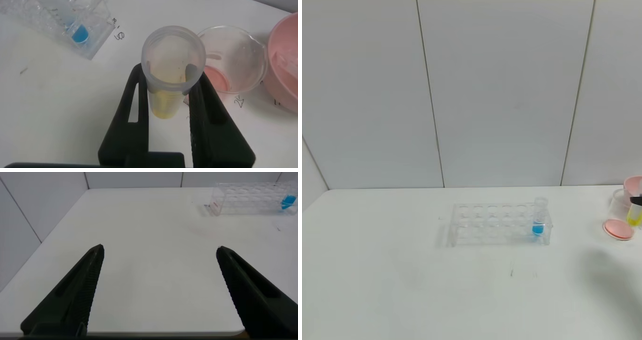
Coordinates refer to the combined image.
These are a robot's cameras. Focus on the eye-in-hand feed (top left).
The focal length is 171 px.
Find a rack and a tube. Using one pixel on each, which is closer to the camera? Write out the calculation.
Rack: at (44, 5), depth ≈ 21.6 cm
Tube: at (80, 33), depth ≈ 27.6 cm
Comparison: 21.6 < 27.6
Answer: rack
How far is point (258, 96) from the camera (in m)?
0.264
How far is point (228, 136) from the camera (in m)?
0.073
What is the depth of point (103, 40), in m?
0.318
